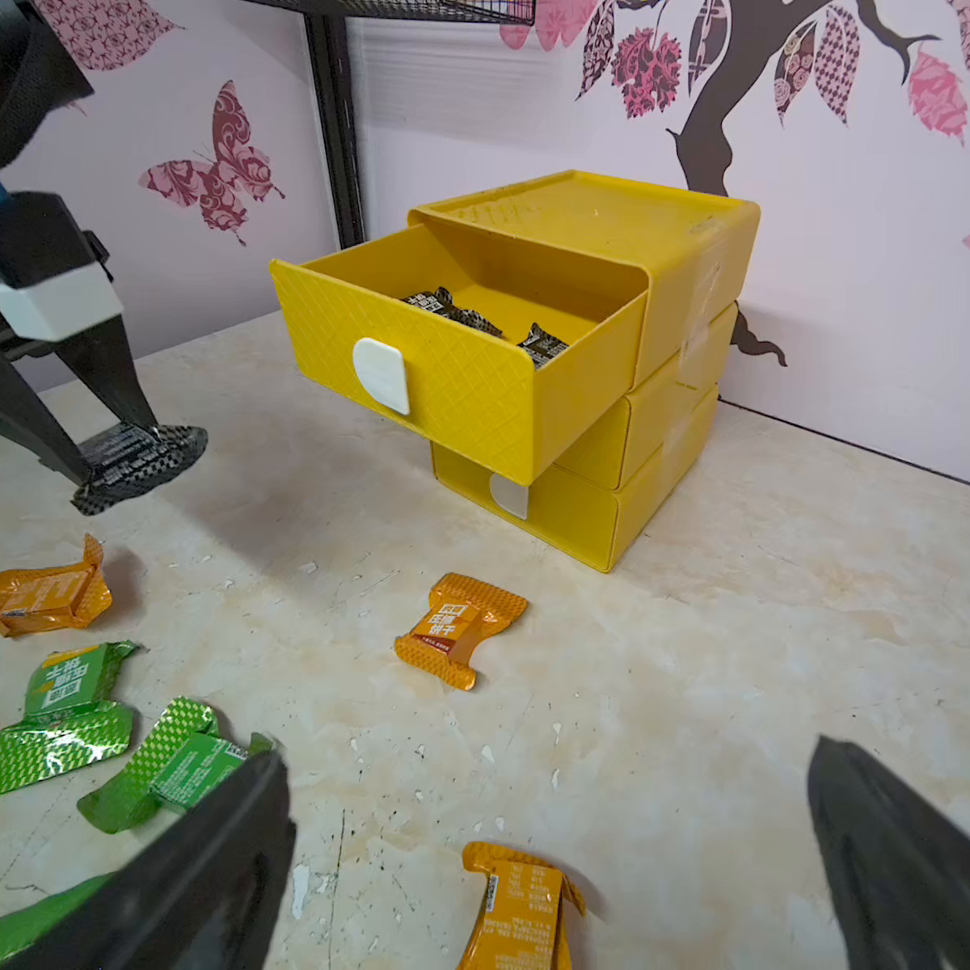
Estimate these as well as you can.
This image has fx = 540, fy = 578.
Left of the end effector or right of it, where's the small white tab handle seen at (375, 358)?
left

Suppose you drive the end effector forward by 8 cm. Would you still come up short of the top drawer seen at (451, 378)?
yes

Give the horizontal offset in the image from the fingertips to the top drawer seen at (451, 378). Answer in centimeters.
left 5.1 cm

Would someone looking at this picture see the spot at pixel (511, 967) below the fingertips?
yes

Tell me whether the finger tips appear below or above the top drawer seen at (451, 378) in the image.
below

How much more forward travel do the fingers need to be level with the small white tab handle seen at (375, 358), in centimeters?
20.4 cm

